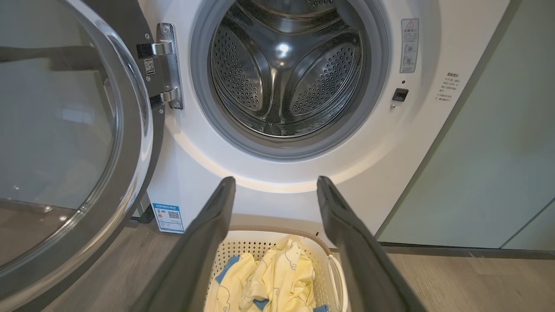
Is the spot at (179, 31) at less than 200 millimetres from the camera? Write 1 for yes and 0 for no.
0
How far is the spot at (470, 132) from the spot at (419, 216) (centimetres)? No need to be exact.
24 centimetres
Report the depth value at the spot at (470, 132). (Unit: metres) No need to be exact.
0.38 metres
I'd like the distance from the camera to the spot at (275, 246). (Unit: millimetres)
515 millimetres
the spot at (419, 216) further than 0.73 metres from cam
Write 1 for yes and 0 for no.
0
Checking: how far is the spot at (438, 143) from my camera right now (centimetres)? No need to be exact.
40 centimetres
